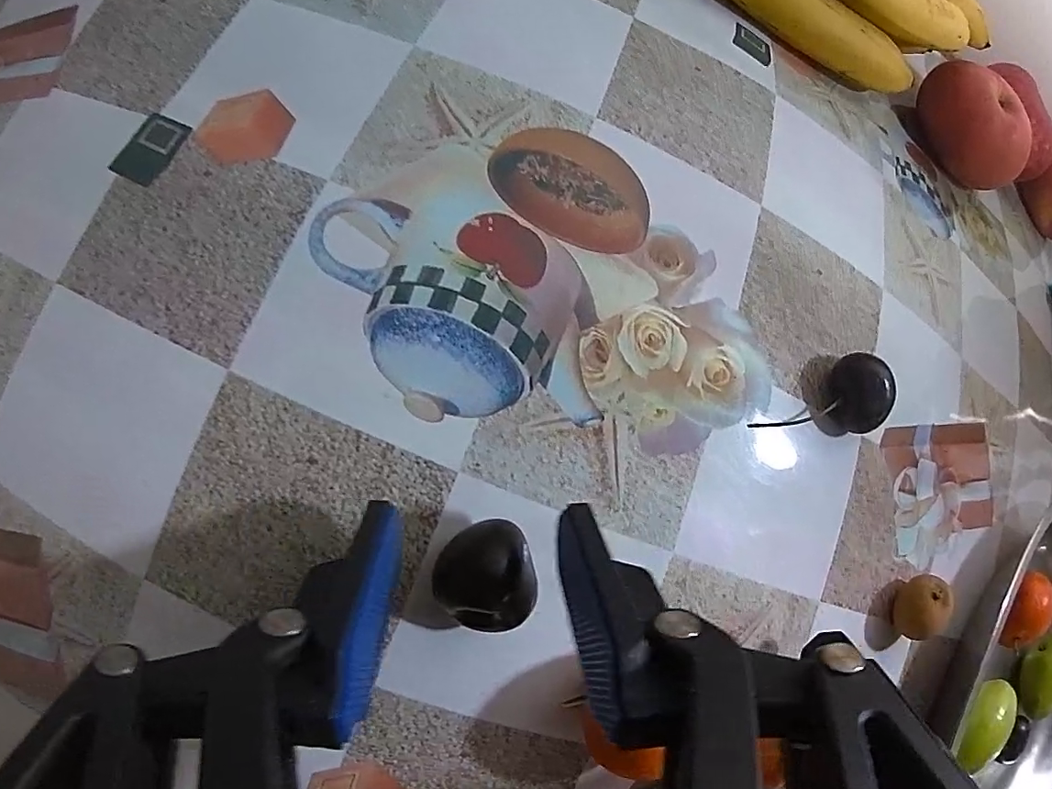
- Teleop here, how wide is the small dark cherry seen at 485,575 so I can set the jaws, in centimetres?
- 2.4 cm
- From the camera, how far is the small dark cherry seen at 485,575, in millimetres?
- 119 mm
